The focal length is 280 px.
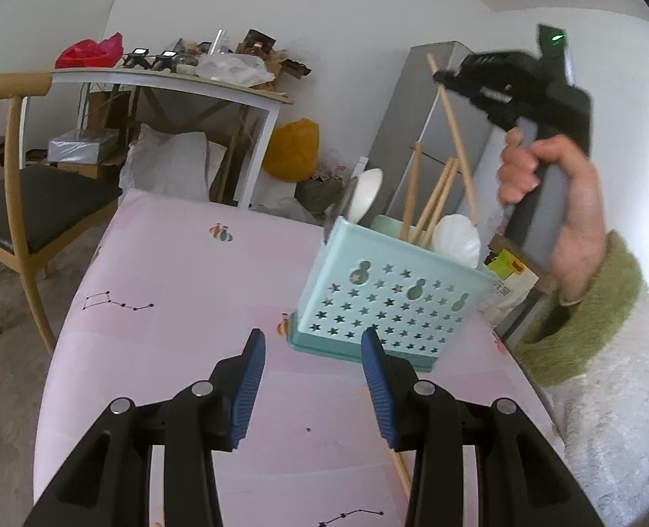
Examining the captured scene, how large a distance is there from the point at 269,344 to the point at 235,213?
31.2cm

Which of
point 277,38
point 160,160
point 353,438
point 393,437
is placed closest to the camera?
point 393,437

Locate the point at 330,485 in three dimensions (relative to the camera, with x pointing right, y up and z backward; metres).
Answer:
(0.006, -0.166, -0.163)

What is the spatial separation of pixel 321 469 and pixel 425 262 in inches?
7.64

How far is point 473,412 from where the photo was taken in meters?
0.07

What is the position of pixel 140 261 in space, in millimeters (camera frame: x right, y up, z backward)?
(-222, 3, -291)

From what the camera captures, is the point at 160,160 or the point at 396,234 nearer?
the point at 396,234

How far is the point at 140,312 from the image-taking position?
0.23 m

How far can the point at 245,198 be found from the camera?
3.239 feet

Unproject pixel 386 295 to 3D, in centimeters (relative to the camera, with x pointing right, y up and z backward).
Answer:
(5.7, -3.0, -25.6)

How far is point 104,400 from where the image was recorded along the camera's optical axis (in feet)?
0.47

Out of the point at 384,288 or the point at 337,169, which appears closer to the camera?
the point at 384,288

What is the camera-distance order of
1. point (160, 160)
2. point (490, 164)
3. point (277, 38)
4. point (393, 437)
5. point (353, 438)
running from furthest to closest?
1. point (490, 164)
2. point (277, 38)
3. point (160, 160)
4. point (353, 438)
5. point (393, 437)

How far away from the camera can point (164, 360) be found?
0.20m

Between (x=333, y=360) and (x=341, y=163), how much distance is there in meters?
2.14

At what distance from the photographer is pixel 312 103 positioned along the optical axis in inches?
75.23

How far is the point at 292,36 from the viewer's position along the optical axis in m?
1.57

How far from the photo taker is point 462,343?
1.337 ft

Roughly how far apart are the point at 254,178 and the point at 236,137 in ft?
2.56

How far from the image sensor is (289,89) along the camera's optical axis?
5.942ft

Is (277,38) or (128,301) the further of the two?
(277,38)

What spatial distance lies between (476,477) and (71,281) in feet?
3.94

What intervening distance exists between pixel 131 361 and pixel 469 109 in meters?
2.19
